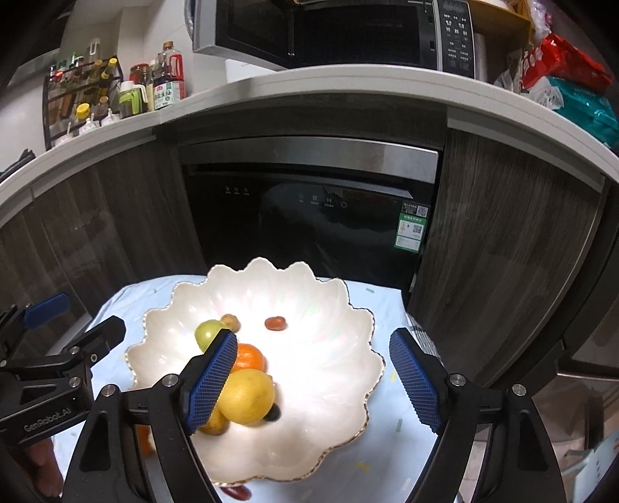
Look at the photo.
(1) Estimate depth: pixel (141, 190). In cm, please.
Solution: 47.0 cm.
(2) What's the range from the camera to the mango located at (214, 424) (cm)?
Solution: 18.4 cm.
(3) please estimate depth for pixel (384, 127)
In cm, please.
Solution: 29.4 cm.
(4) Which is the more distant of pixel (365, 150) and pixel (344, 434)?
Solution: Pixel (365, 150).
(5) I need the depth offset of pixel (207, 104) relative to pixel (242, 338), please. In cm, please.
Solution: 5.0 cm.
